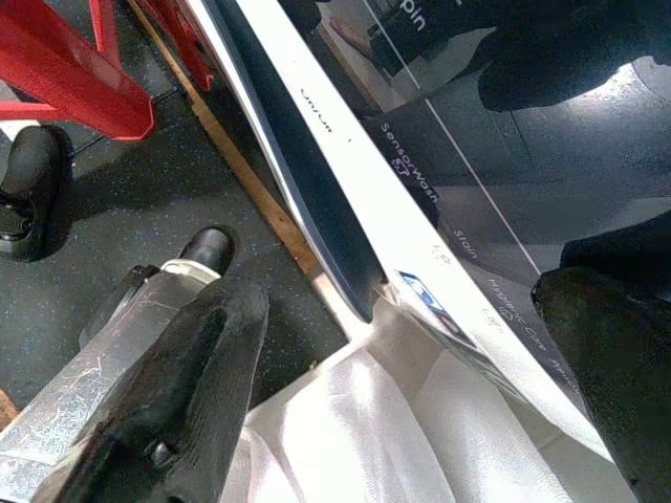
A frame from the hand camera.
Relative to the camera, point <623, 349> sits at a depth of 3 in.
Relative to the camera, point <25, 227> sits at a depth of 23 in.
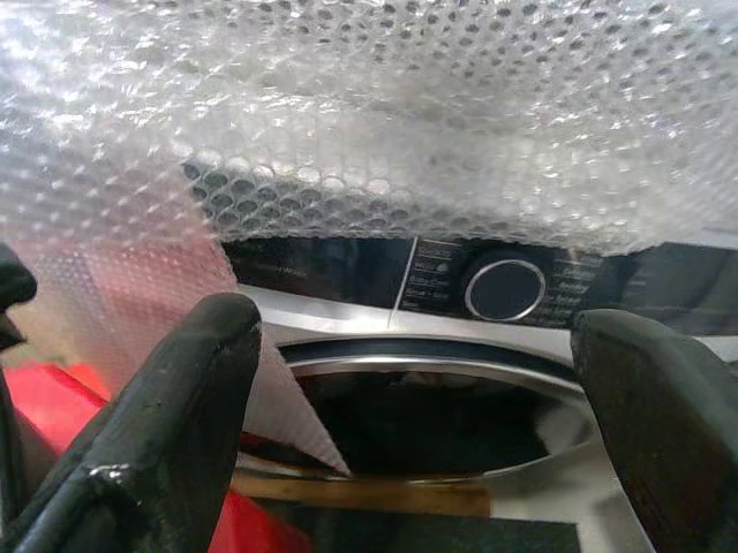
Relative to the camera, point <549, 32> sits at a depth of 6 in.
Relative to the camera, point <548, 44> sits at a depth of 6 in.
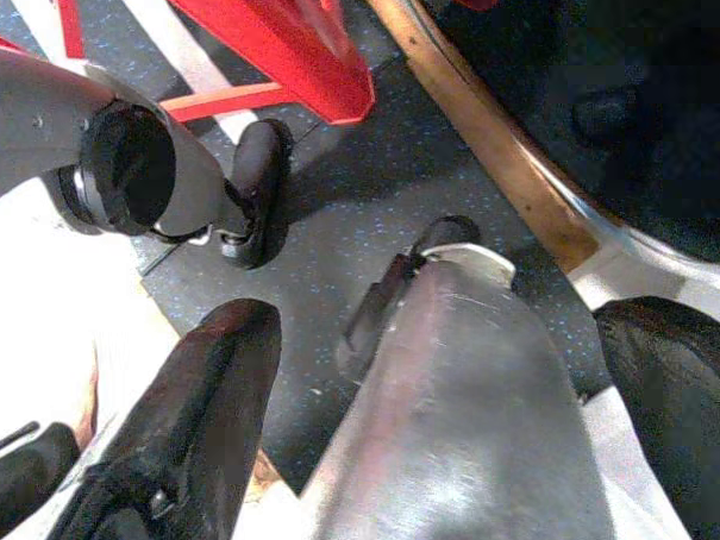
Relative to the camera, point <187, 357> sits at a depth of 3 in.
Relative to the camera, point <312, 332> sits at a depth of 26 in.
